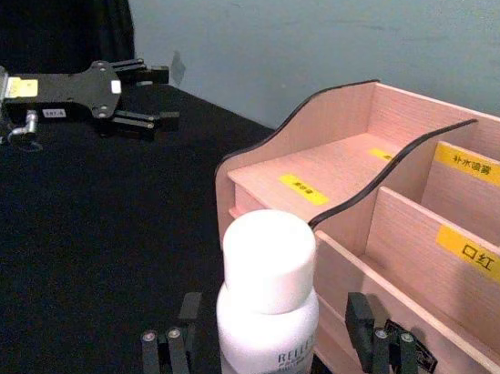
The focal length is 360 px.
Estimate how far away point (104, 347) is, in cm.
25.5
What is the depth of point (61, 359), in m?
0.25
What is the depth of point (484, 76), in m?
0.34
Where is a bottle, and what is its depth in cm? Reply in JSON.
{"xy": [267, 306], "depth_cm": 13.1}
